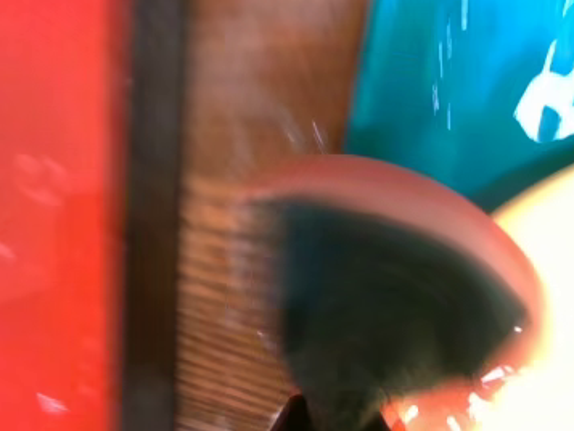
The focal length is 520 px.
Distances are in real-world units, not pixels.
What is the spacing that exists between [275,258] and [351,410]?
66 mm

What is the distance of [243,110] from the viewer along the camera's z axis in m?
0.146

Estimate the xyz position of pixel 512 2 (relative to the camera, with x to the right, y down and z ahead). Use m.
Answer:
(0.053, -0.050, 0.120)

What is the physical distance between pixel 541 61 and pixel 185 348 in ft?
0.420

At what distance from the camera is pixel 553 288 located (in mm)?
117

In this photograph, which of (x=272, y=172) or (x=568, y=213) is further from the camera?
(x=272, y=172)

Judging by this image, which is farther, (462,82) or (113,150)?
(113,150)

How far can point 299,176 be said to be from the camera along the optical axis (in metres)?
0.140

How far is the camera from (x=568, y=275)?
0.380 ft

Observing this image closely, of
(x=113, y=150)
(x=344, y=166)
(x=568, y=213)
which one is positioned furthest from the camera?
(x=113, y=150)

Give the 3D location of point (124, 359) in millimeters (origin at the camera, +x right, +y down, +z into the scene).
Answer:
(-52, 47, 171)

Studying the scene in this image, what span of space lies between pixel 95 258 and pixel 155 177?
0.034m

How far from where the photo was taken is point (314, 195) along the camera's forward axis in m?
0.135

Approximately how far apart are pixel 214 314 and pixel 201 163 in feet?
0.149

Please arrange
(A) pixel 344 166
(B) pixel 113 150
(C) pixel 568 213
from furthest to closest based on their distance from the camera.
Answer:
(B) pixel 113 150, (A) pixel 344 166, (C) pixel 568 213

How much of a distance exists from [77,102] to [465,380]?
0.435 feet

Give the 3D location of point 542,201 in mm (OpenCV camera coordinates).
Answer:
(59, -3, 115)

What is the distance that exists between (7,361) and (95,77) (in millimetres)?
104

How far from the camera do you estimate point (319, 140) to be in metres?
0.141

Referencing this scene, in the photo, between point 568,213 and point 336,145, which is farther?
point 336,145

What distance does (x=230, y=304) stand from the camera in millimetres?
157

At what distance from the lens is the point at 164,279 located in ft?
0.530

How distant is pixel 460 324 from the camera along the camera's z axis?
0.124 meters
